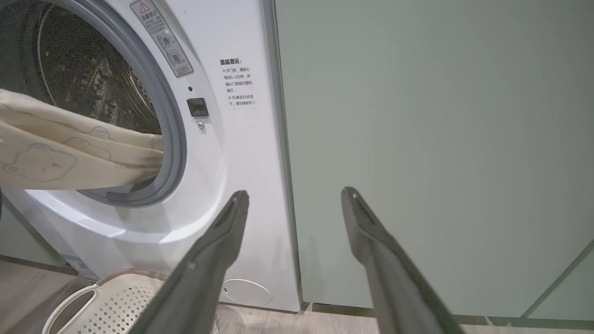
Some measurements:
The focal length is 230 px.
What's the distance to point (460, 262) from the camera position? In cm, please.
Its depth is about 34 cm.

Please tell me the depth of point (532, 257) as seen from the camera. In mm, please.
I'd say 316 mm.

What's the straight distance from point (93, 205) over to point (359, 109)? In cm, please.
About 51 cm.

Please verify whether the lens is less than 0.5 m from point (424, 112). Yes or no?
yes

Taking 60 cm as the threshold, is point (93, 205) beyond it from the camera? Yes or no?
no

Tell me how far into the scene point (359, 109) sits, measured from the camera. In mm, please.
233 mm or so.

